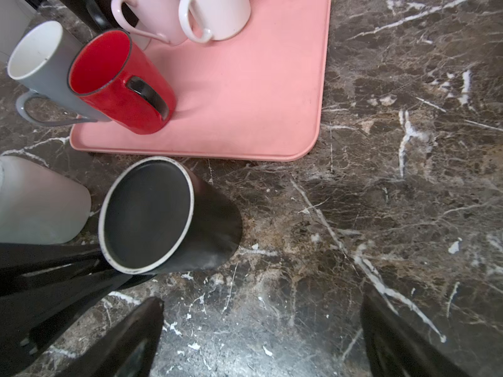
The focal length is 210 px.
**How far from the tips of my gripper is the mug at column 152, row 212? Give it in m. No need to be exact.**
Distance is 0.10 metres.

